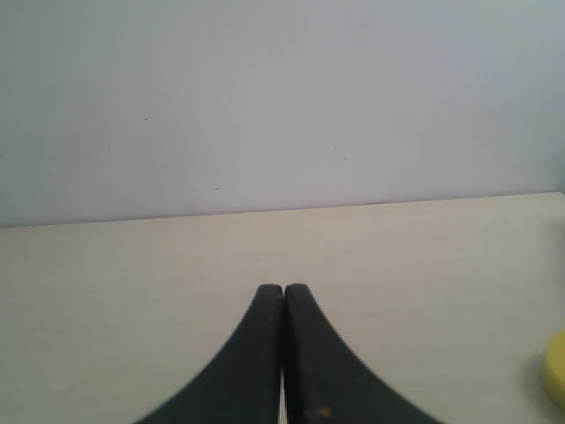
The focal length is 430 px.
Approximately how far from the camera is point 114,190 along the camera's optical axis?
0.700 meters

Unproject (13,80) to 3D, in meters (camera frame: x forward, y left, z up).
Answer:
(0.621, 0.378, 0.162)

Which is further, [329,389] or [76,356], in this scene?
[76,356]

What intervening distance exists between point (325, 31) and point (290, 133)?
0.501 feet

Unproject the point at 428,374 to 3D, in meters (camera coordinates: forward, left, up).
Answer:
(0.382, -0.129, -0.156)

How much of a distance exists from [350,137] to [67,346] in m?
0.459

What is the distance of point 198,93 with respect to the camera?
0.632 meters

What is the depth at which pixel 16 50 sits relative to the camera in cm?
60.3

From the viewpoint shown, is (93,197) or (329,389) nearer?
(329,389)

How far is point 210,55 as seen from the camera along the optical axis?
0.608 metres

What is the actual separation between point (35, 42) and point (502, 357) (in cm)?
67.2

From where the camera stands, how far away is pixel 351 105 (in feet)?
2.109

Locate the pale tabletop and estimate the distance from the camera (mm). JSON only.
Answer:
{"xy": [133, 266], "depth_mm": 579}

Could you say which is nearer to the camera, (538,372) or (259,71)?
(538,372)

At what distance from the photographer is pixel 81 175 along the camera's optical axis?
0.688 metres

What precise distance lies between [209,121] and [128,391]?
389 mm

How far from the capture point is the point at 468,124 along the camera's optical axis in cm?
66.0

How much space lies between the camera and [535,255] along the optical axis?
21.34 inches
